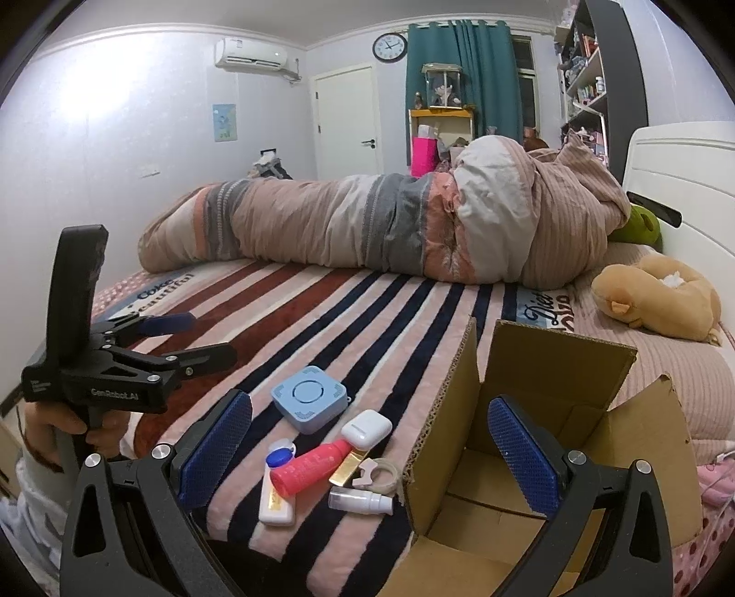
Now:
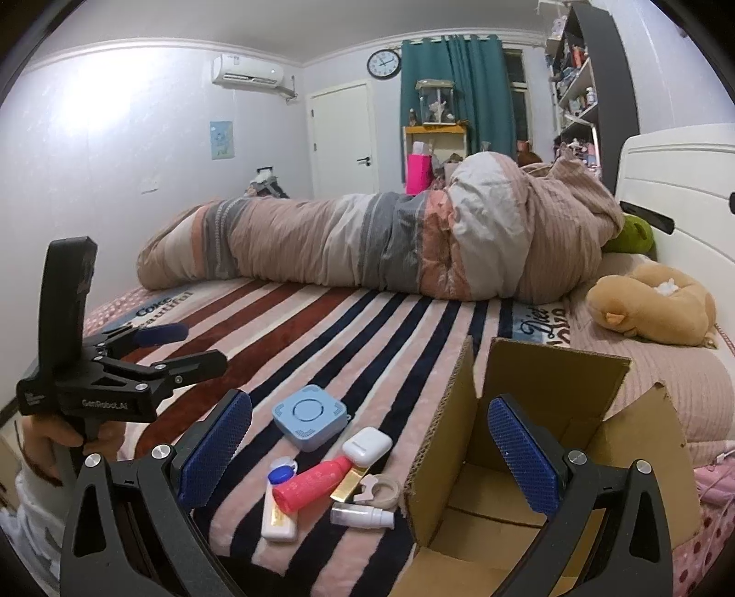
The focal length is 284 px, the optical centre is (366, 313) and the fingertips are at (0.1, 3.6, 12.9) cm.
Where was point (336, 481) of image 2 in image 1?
[334, 465]
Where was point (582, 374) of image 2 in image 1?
[586, 361]
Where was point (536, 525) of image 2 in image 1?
[537, 516]
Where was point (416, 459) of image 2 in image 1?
[416, 445]
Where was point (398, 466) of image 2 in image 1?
[398, 450]
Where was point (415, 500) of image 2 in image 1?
[414, 488]
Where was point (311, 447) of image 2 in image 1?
[310, 430]
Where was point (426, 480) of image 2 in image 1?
[426, 467]
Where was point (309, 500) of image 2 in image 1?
[307, 484]
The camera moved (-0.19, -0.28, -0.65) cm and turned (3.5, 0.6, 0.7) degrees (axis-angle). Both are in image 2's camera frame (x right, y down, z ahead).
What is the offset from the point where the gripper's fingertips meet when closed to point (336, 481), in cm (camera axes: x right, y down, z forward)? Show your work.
Match in image 1: (334, 465)
Lens distortion: too large to triangulate
Estimated depth ≈ 26.1 cm
Right of the camera ≈ -3.2 cm
Down from the camera ≈ 17.9 cm
Offset = (right, down, depth) - fingertips = (-3.2, 17.9, 26.1) - (0.1, 3.6, 12.9) = (-3.3, 14.3, 13.2) cm
Between the fingers? no
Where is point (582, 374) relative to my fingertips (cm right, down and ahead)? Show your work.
Match in image 1: (586, 361)
Lens distortion: too large to triangulate
Estimated depth ≈ 17.9 cm
Right of the camera ≈ 17.8 cm
Down from the camera ≈ 5.0 cm
Offset = (right, down, depth) - fingertips = (17.8, 5.0, 17.9) - (0.1, 3.6, 12.9) = (17.7, 1.4, 5.0) cm
Between the fingers? no
